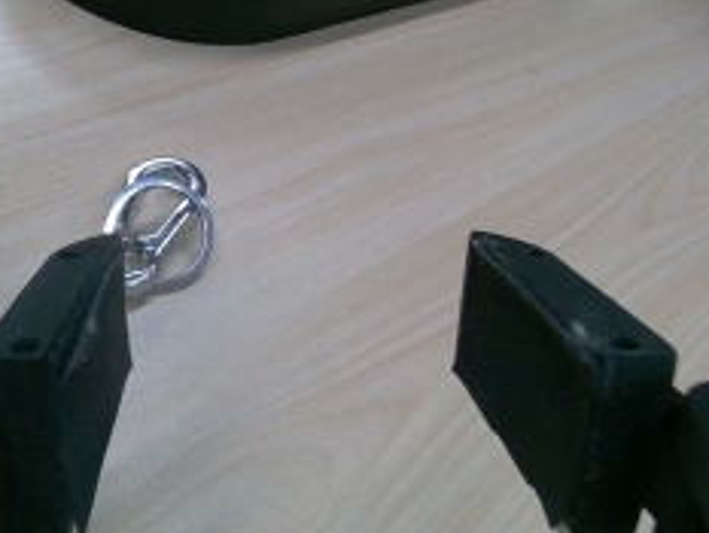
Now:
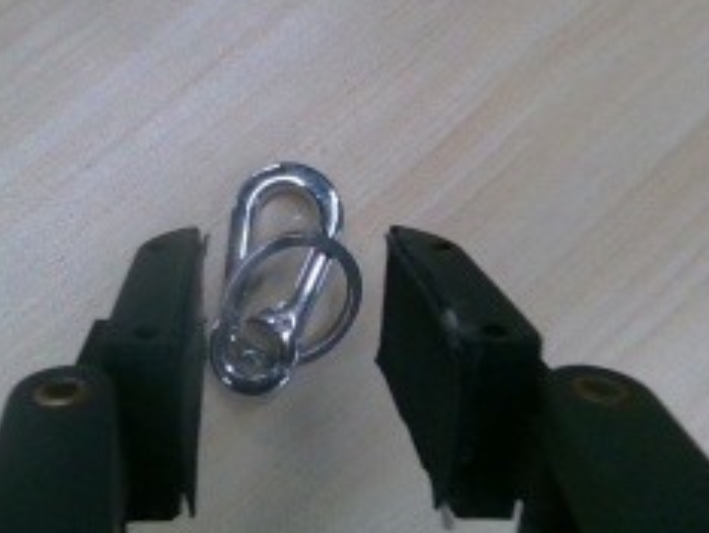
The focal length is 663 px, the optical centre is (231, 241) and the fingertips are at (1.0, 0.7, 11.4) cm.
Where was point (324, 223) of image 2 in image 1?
[194, 192]
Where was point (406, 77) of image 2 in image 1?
[264, 141]
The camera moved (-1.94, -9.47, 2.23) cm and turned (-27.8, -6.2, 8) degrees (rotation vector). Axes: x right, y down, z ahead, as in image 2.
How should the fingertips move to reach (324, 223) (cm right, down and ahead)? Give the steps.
Match in image 1: (194, 192)
Lens distortion: small
Corrected for the turn = (194, 192) rotated by (27.8, 6.2, -8) degrees = (234, -171)
Disparity in y = -171 - 223 = -394 px
Pixels from centre = -171 - 241 = -412 px
Depth = (focal length * move down - pixels from centre * move ahead) / disparity = (663 * (-9.47) - (-412) * 2.23) / (-394) = (-6278.61 - (-918.76)) / (-394) = -5359.85 / (-394) = 13.6 cm
Right of the camera = (x - centre x) * depth / focal length = (324 - 231) * 13.6 / 663 = 1.9 cm
Down from the camera = (y - centre y) * depth / focal length = (223 - 241) * 13.6 / 663 = -0.4 cm
From the fingertips = (right, down, depth) - fingertips = (1.9, -0.4, 13.6) - (1.0, 0.7, 11.4) = (0.9, -1.1, 2.2) cm
Would the fingertips close on that exact spot? no
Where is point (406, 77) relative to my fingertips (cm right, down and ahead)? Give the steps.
Match in image 1: (264, 141)
Lens distortion: small
Corrected for the turn = (264, 141) rotated by (27.8, 6.2, -8) degrees = (310, -261)
Disparity in y = -261 - 77 = -338 px
Pixels from centre = -261 - 241 = -502 px
Depth = (focal length * move down - pixels from centre * move ahead) / disparity = (663 * (-9.47) - (-502) * 2.23) / (-338) = (-6278.61 - (-1119.46)) / (-338) = -5159.15 / (-338) = 15.3 cm
Right of the camera = (x - centre x) * depth / focal length = (406 - 231) * 15.3 / 663 = 4.0 cm
Down from the camera = (y - centre y) * depth / focal length = (77 - 241) * 15.3 / 663 = -3.8 cm
From the fingertips = (right, down, depth) - fingertips = (4.0, -3.8, 15.3) - (1.0, 0.7, 11.4) = (3.0, -4.5, 3.9) cm
Would the fingertips close on that exact spot? no
